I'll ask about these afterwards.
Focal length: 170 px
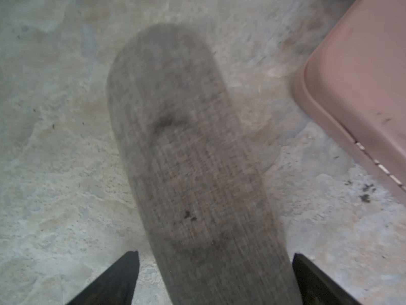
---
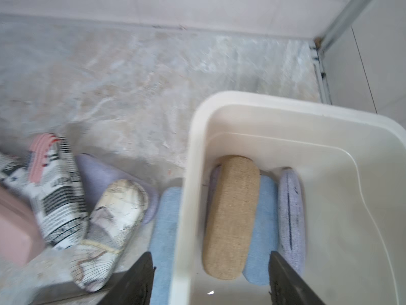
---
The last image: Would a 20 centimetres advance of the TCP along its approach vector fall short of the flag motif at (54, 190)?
no

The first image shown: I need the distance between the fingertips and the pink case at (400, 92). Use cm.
The gap is 11.4 centimetres.

